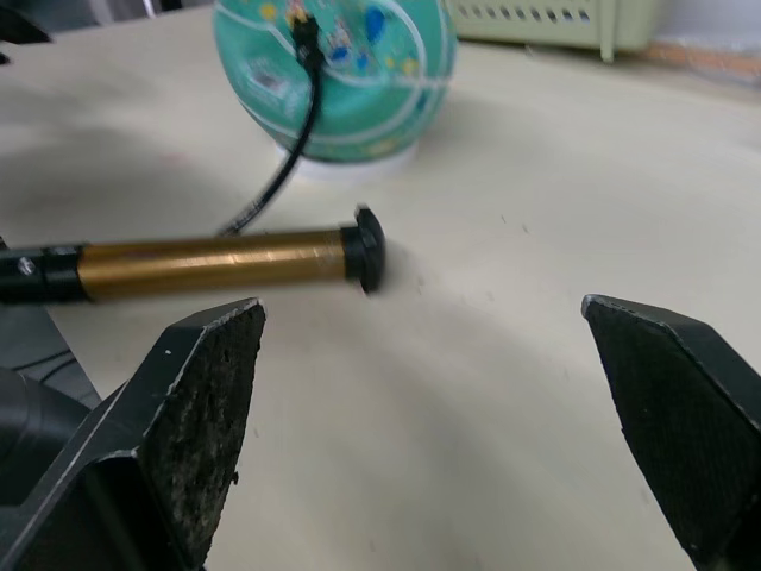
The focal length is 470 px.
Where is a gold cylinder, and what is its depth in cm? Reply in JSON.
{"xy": [120, 270], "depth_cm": 22.8}
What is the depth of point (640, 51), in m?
0.523
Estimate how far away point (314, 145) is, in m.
0.314
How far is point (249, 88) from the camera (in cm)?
31.1
